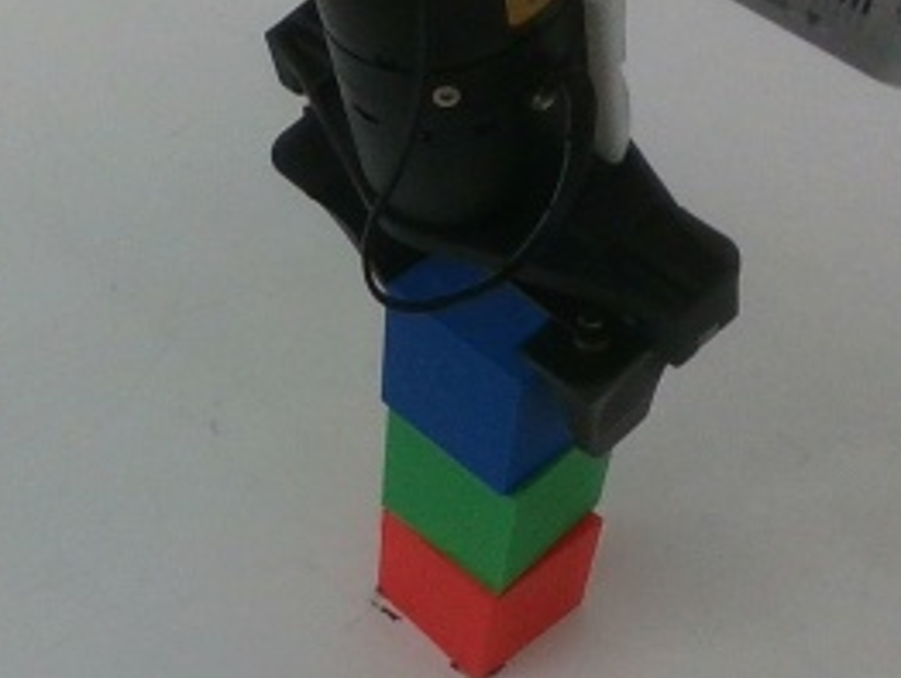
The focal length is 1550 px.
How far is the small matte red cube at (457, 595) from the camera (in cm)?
51.4
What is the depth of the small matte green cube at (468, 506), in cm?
47.6
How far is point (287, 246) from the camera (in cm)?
64.3
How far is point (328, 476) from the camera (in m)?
0.571
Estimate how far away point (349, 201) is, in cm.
39.8
